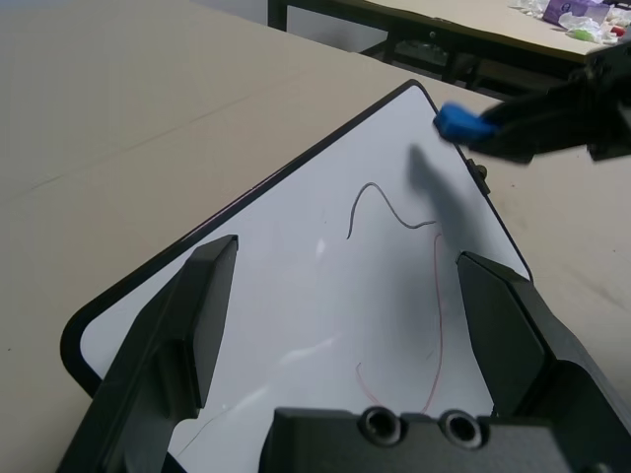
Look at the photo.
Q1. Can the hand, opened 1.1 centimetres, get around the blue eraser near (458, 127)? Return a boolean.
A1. False

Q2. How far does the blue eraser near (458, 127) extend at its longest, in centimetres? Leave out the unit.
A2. 3

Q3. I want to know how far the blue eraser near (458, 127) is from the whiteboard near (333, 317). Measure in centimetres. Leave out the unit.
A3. 16

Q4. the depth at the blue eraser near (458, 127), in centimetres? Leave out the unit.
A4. 25

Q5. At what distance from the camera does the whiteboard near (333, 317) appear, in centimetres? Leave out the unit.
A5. 17

